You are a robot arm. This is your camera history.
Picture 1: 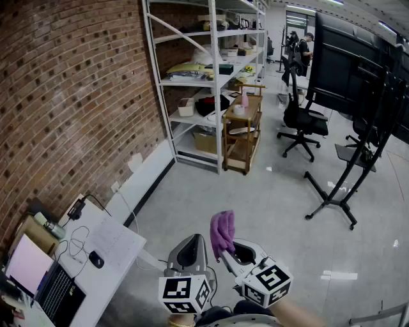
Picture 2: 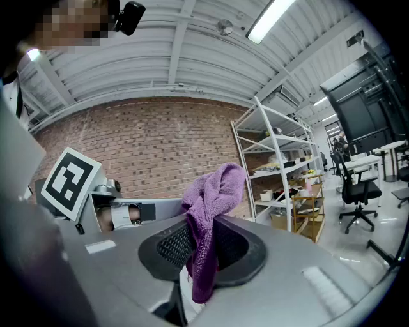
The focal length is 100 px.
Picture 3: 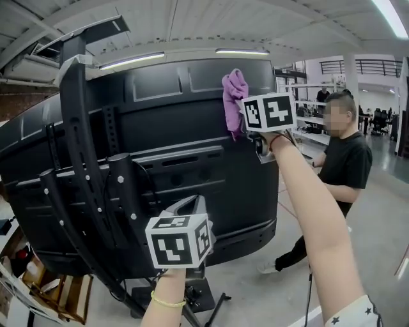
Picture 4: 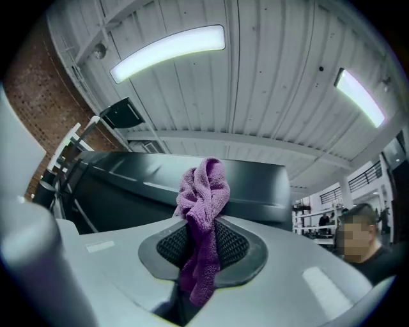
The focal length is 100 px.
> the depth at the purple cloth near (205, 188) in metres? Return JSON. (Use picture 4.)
{"result_m": 0.11}
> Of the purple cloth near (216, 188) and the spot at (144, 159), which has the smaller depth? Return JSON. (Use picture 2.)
{"result": "purple cloth near (216, 188)"}
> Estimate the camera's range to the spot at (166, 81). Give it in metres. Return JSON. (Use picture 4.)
{"result_m": 1.01}
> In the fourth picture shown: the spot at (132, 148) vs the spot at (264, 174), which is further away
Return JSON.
{"result": "spot at (132, 148)"}
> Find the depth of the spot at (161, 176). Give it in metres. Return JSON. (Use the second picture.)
{"result_m": 1.09}
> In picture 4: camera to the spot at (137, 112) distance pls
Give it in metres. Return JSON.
{"result_m": 0.27}
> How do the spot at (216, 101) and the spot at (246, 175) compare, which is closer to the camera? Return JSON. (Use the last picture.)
{"result": "spot at (246, 175)"}
